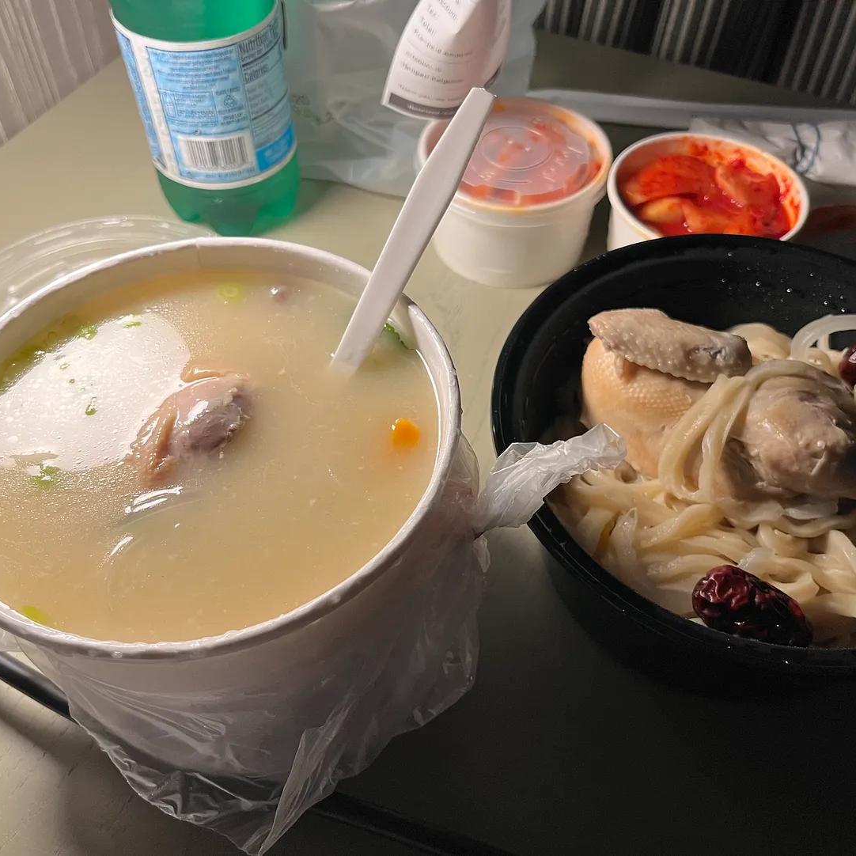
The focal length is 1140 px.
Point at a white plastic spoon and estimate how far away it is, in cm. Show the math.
Position in the image: (413, 229)
Endpoints: (342, 368), (485, 91)
Span in the image = √((485 - 342)² + (368 - 91)²) = 312 px
True span ≈ 9.9 cm
Depth = focal length · true span / span in the image = 1140 · 9.9 / 312 = 36.2 cm
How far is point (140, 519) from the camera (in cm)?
34.2
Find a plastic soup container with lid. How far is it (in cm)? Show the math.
Position in the image: (524, 195)
Endpoints: (478, 280), (566, 110)
Span in the image = √((566 - 478)² + (280 - 110)²) = 191 px
True span ≈ 9.2 cm
Depth = focal length · true span / span in the image = 1140 · 9.2 / 191 = 54.9 cm
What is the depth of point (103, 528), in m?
0.340
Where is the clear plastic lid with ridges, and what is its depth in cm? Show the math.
Position in the image: (529, 156)
Endpoints: (463, 176), (593, 141)
Span in the image = √((593 - 463)² + (176 - 141)²) = 135 px
True span ≈ 6.6 cm
Depth = focal length · true span / span in the image = 1140 · 6.6 / 135 = 55.7 cm
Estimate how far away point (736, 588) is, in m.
0.395
